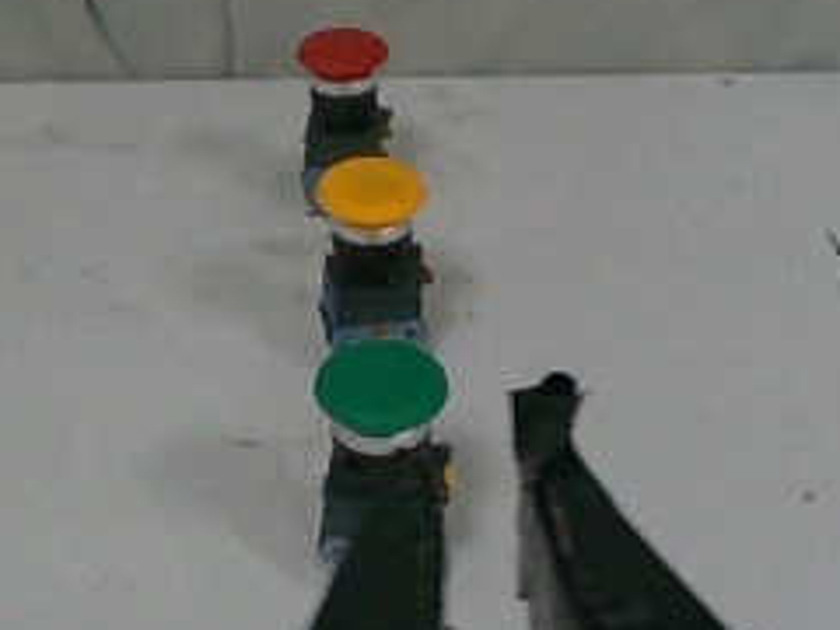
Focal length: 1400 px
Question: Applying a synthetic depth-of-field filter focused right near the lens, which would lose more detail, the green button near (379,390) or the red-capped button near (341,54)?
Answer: The red-capped button.

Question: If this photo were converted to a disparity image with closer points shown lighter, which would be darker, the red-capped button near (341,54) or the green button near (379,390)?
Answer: The red-capped button.

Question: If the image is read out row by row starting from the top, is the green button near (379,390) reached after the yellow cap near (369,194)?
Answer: Yes.

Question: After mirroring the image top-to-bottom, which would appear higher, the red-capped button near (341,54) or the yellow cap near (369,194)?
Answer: The yellow cap.

